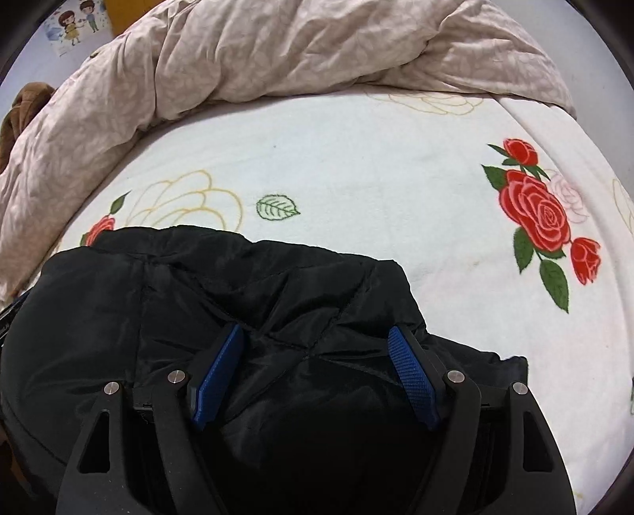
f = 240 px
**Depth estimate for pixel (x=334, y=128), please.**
Roughly 24.0 cm from the viewpoint.

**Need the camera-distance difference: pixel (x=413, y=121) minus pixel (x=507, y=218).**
Pixel (x=413, y=121) sits 7.5 cm further back.

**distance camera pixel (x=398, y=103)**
The camera is 25.5 cm from pixel (x=398, y=103).

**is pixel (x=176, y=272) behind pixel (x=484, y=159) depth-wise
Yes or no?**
no

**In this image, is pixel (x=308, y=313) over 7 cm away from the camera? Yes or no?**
yes

